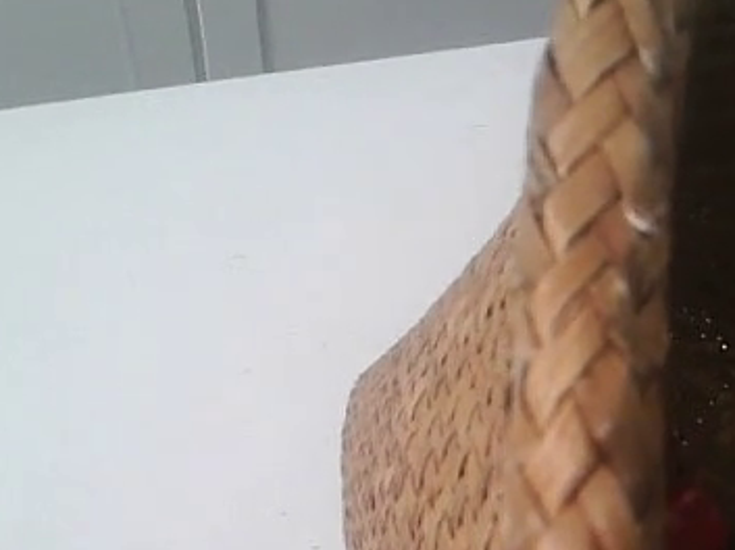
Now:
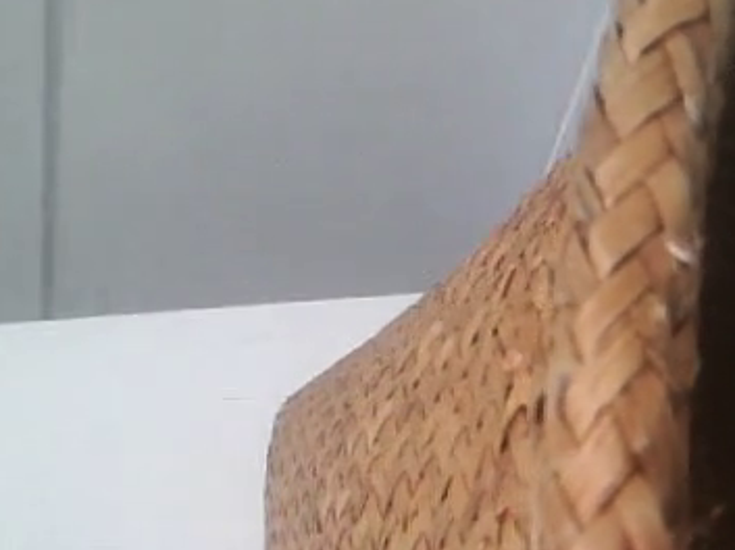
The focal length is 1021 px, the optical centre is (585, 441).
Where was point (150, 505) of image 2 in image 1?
[428, 236]
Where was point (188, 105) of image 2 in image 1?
out of view
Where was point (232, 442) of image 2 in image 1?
[487, 185]
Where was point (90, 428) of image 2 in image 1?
[367, 178]
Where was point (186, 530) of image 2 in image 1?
[461, 255]
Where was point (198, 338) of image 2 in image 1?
[443, 101]
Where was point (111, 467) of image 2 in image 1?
[390, 208]
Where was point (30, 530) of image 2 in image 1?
[335, 257]
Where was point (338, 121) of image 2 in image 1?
out of view
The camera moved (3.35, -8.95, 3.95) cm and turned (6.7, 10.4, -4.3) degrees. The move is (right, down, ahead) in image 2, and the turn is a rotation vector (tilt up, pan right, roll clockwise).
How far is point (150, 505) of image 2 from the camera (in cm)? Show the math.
Same point in image 1: (428, 236)
Lens distortion: small
Without the rotation = (428, 236) rotated by (-6.7, -10.4, 4.3) degrees = (247, 333)
Shift in y = 333 - 505 = -172 px
Pixels from centre = 333 - 441 = -108 px
Depth = (focal length * move down - pixels from centre * move ahead) / shift = (1021 * (-8.95) - (-108) * 3.95) / (-172) = (-9137.95 - (-426.6)) / (-172) = -8711.35 / (-172) = 50.6 cm
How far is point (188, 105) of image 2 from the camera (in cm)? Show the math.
Same point in image 1: out of view, so can't triangulate
Depth by eye ~ 96.2 cm
